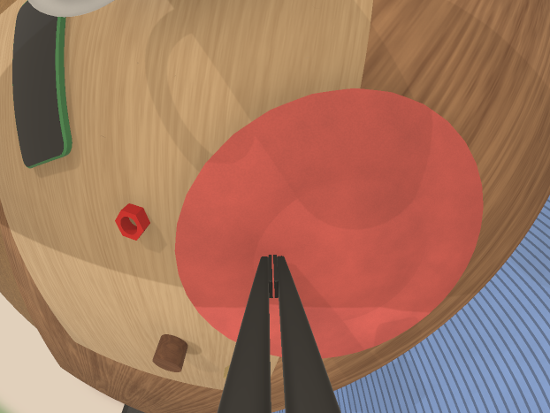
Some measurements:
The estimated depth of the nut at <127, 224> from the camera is 12.5 cm.
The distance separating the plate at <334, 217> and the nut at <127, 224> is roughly 12.9 cm.
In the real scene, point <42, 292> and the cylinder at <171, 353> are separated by 22.8 cm, point to point.
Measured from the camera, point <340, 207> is 12.1 cm away.
